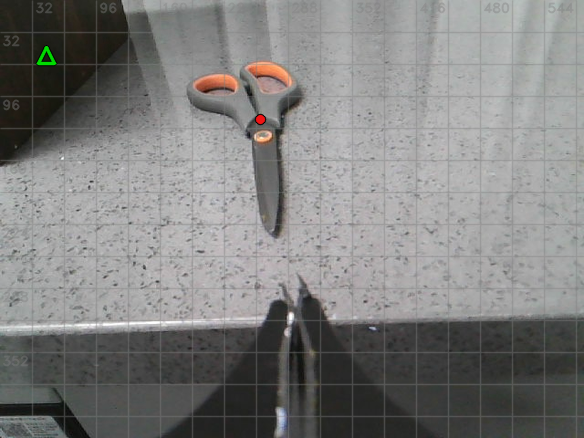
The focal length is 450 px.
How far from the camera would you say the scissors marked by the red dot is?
11.2 inches.
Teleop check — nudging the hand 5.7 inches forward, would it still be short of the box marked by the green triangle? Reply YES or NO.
YES.
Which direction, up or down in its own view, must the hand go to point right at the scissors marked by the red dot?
Up.
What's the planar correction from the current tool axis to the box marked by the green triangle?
Left 6.8 inches, up 2.4 inches.
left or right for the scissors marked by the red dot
Left.
